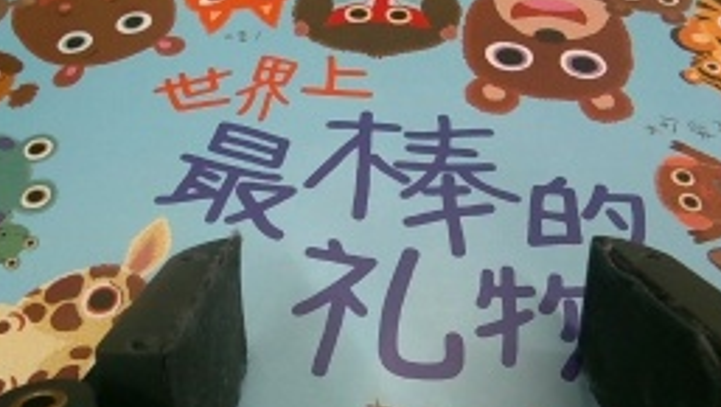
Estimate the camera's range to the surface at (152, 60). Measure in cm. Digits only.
15.7
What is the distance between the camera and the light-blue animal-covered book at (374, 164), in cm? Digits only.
13.4
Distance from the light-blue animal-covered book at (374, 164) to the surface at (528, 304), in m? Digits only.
0.045
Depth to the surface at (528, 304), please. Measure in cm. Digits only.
11.2
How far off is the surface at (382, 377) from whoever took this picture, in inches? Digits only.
4.1
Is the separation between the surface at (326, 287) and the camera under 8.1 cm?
No.
